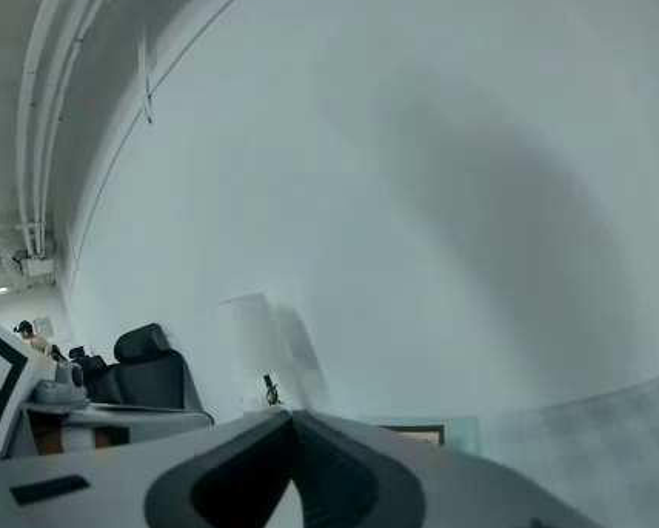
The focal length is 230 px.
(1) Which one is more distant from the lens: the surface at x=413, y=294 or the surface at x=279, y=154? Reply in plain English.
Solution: It would be the surface at x=279, y=154.
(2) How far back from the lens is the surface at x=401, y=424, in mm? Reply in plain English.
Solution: Depth: 480 mm.
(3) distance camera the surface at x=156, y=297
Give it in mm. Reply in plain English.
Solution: 890 mm, roughly.
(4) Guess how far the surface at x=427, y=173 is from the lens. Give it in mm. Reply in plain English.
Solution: It's roughly 424 mm from the lens.
